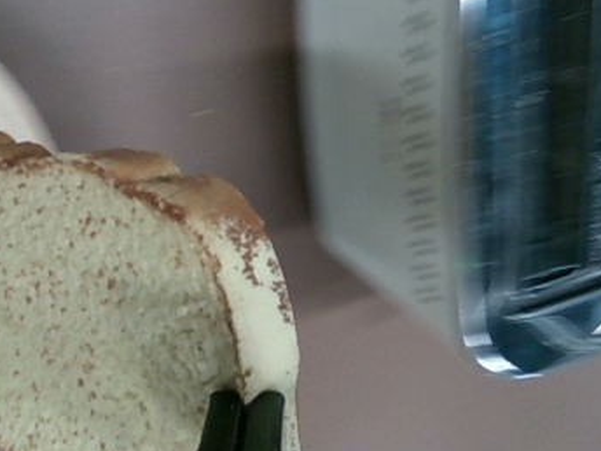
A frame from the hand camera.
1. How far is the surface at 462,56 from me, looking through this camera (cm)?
approx. 26.5 centimeters
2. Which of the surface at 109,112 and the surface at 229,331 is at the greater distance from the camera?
the surface at 109,112
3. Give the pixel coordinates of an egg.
This photo doesn't show any egg.
